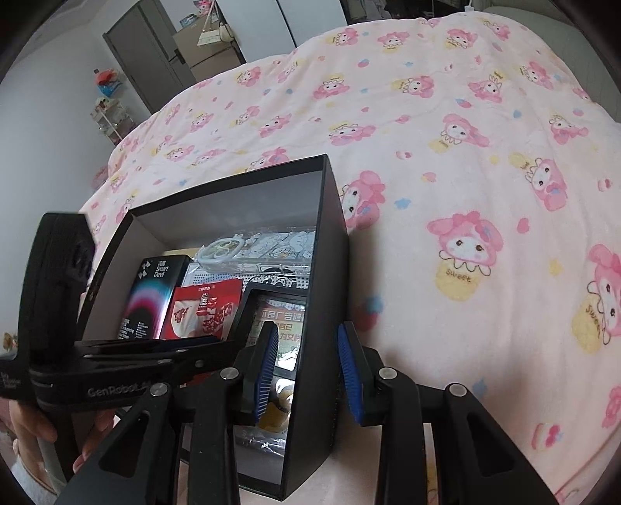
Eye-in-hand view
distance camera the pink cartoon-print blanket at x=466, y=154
23.1 centimeters
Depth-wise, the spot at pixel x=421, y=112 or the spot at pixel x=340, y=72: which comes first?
the spot at pixel x=421, y=112
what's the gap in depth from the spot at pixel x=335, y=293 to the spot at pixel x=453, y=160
7.0 centimeters
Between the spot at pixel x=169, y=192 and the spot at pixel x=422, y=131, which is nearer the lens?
the spot at pixel x=422, y=131
